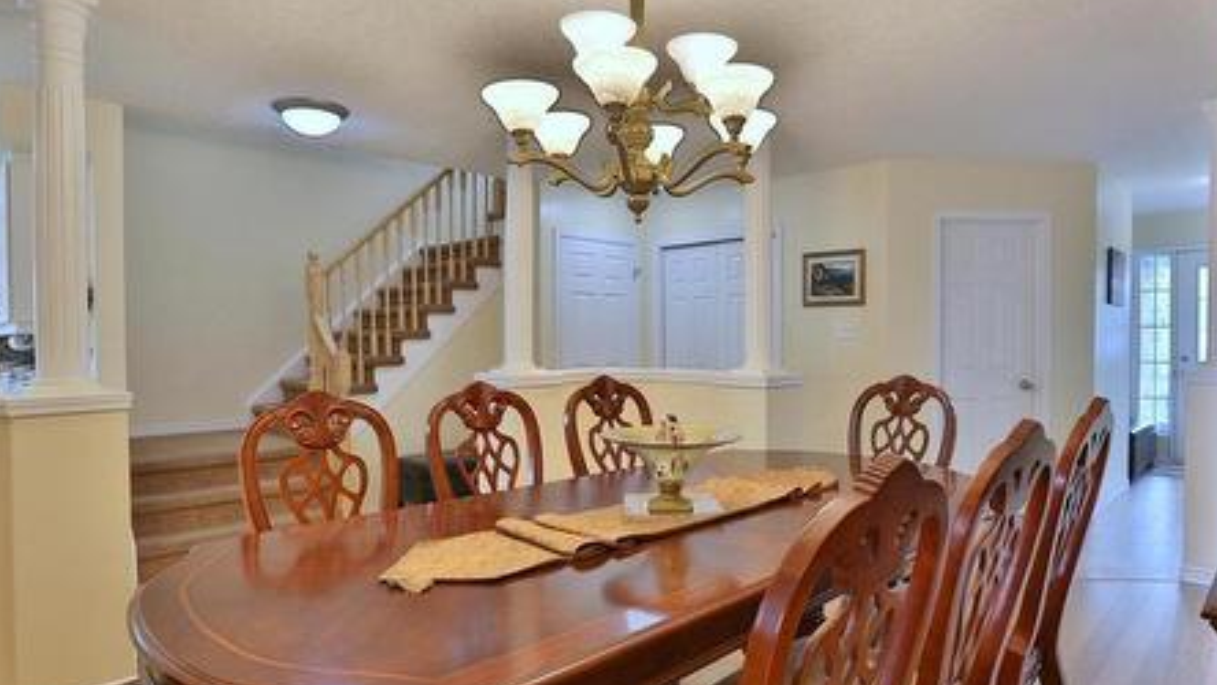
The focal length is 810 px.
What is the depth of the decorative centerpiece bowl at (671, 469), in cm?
191.5
